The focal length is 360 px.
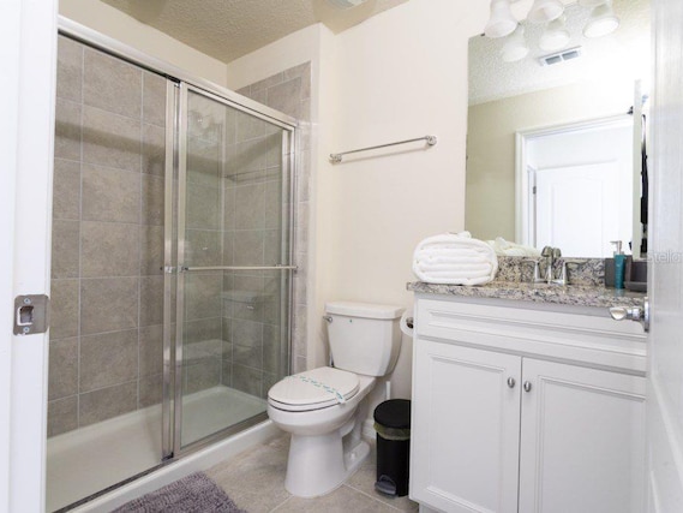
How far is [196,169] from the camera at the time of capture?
181 centimetres

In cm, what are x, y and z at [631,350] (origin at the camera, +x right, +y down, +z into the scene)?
(78, 25, 100)

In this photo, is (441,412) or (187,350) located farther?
(187,350)

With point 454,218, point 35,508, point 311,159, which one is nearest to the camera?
point 35,508

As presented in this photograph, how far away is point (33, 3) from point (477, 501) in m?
1.61

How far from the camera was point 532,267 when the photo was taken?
1604 mm

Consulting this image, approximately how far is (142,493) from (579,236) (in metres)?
2.06

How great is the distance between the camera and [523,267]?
1.62 m

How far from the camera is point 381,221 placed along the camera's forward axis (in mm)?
2024

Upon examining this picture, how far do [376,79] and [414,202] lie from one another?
2.46 feet

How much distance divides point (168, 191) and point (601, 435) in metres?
1.83

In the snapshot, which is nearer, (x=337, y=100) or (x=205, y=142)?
(x=205, y=142)

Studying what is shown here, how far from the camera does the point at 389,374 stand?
1.95 m

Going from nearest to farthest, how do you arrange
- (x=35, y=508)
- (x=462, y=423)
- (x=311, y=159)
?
(x=35, y=508) → (x=462, y=423) → (x=311, y=159)

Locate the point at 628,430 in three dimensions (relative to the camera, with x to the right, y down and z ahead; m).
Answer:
(0.77, 0.47, 1.00)

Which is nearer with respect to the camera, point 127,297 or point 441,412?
point 441,412

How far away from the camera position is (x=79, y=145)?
6.06 ft

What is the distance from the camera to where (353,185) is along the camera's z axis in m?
2.13

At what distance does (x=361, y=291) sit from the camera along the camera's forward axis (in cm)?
209

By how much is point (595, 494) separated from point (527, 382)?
326 mm

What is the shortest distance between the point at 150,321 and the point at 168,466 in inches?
34.1

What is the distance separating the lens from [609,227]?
1.45m

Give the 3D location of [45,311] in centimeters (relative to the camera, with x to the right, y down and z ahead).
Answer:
(-39, 7, 46)
